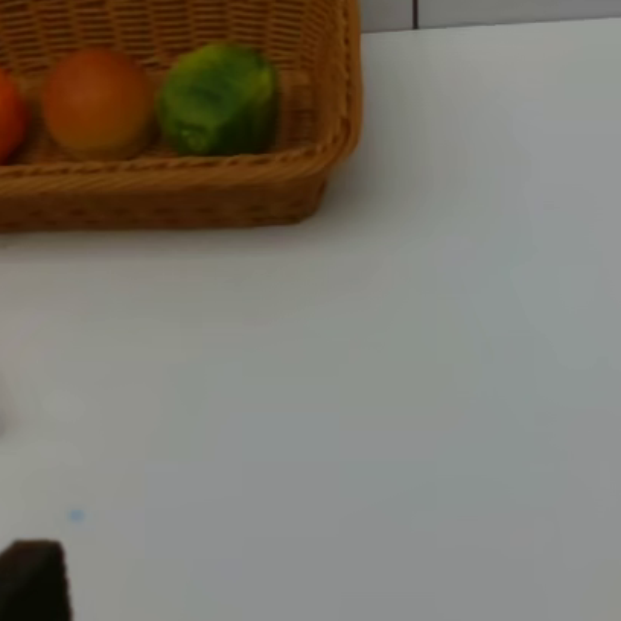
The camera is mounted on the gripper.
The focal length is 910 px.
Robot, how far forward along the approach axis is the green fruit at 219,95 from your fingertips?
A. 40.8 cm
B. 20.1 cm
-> A.
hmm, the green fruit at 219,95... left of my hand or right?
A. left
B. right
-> A.
